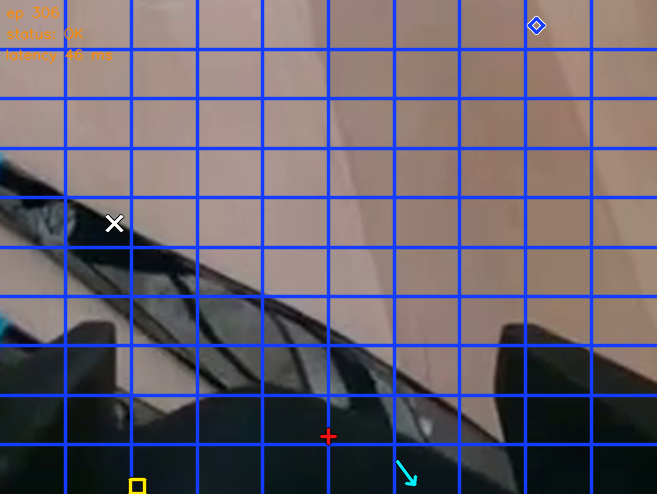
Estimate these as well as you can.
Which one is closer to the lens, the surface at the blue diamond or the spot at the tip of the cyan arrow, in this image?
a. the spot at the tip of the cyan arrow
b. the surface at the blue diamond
a. the spot at the tip of the cyan arrow

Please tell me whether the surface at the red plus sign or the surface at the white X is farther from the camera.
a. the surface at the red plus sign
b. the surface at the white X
b. the surface at the white X

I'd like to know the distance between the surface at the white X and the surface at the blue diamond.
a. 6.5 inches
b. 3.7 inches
b. 3.7 inches

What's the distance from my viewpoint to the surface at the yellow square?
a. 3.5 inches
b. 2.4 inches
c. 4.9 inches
c. 4.9 inches

